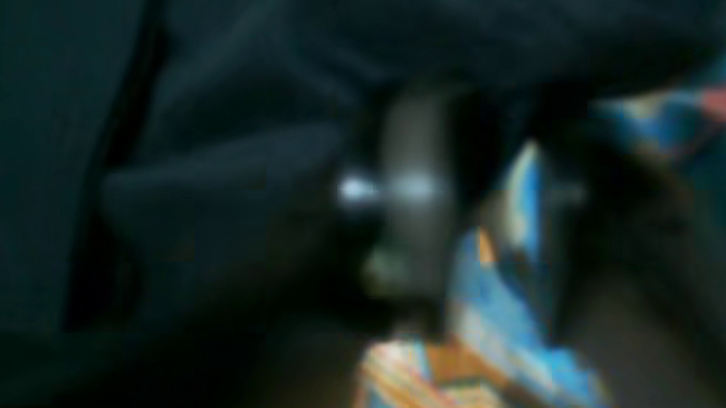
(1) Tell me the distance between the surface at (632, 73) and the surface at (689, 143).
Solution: Around 15 millimeters.
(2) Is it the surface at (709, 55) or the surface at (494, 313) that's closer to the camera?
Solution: The surface at (709, 55).
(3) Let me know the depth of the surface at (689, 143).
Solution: Around 92 millimeters.
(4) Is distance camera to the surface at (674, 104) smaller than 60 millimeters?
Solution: Nope.
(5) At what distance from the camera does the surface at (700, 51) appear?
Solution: Around 86 millimeters.
